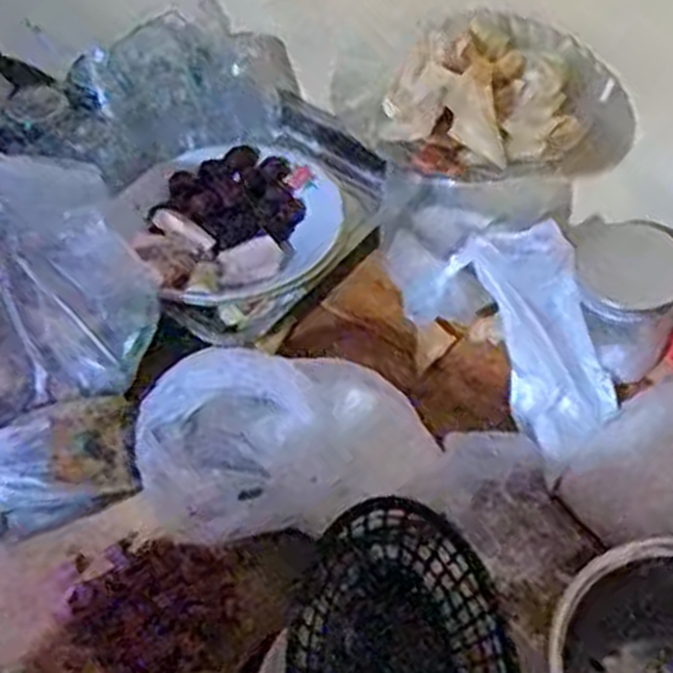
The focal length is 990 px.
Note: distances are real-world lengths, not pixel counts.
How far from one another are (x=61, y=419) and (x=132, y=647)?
0.173 meters

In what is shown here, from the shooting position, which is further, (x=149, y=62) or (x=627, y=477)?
(x=149, y=62)

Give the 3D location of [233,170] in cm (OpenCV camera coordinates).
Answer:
(-10.0, -16.2, 95.4)

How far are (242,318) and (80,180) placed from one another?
180mm

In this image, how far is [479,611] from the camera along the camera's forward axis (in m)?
0.637

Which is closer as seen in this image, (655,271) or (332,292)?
(655,271)

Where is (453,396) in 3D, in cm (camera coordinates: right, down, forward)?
(10.4, 5.3, 88.5)

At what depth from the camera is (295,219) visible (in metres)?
0.916

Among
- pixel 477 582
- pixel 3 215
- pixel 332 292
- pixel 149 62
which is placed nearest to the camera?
pixel 477 582

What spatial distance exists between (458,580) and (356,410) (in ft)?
0.528

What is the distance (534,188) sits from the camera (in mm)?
868

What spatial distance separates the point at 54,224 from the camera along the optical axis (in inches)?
31.88

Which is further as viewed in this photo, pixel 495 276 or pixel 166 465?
pixel 495 276

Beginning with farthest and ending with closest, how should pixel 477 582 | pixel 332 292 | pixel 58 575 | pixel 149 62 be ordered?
pixel 149 62
pixel 332 292
pixel 58 575
pixel 477 582

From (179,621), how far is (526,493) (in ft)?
0.864

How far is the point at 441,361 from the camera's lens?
0.850 meters

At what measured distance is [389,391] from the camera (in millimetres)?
766

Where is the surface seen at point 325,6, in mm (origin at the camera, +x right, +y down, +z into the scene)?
(-12, -351, 1036)

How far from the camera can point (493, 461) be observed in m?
0.736

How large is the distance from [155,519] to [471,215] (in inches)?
15.18

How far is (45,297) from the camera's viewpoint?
0.781 meters

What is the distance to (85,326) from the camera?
79.4cm

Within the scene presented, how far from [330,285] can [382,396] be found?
0.156 metres
